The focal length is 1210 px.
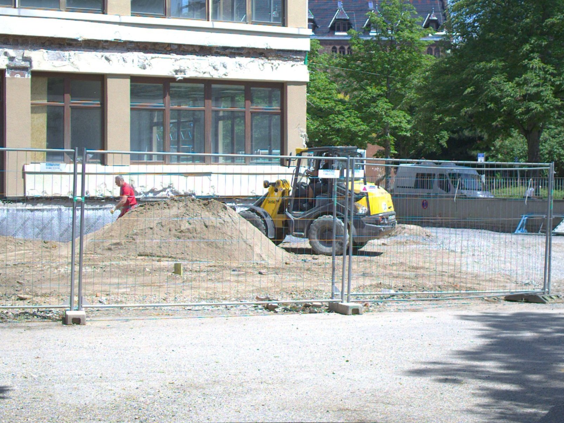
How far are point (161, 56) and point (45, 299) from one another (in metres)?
19.6

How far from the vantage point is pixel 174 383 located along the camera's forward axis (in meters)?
9.86

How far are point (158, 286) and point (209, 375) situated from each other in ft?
29.5

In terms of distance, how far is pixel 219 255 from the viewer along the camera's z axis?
80.6 feet

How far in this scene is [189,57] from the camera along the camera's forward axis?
3534 cm

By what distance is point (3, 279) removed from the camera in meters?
19.1

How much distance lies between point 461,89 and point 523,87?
459 cm

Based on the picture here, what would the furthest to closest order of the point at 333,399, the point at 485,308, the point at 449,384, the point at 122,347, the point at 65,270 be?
the point at 65,270 > the point at 485,308 > the point at 122,347 > the point at 449,384 > the point at 333,399

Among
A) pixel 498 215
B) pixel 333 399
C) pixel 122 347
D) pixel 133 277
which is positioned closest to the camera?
pixel 333 399

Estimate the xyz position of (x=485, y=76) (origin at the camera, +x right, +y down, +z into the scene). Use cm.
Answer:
(757, -499, 4490)

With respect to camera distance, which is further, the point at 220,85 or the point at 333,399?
the point at 220,85

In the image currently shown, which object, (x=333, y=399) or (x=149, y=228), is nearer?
(x=333, y=399)

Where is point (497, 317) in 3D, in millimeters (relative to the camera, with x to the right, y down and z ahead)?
(2741, 1332, 15352)

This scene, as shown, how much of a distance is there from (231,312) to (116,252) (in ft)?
32.9

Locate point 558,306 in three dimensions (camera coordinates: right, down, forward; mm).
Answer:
(3886, 1328, 16974)

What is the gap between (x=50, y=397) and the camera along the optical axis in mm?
9192

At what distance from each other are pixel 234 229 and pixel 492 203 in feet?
68.1

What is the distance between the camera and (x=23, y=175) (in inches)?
1303

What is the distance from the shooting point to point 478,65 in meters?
45.7

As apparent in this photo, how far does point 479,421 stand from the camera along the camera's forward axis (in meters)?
8.25

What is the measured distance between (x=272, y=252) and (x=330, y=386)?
15229 mm

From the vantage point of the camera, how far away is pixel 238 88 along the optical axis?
121 ft

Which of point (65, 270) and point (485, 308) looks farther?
point (65, 270)
